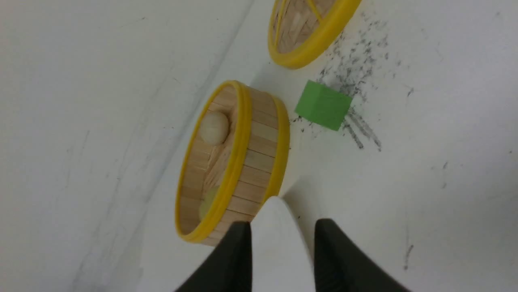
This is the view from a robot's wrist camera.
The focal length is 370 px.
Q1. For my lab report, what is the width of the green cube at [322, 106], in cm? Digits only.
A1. 4.4

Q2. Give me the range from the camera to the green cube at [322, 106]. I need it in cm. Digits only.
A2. 32.8

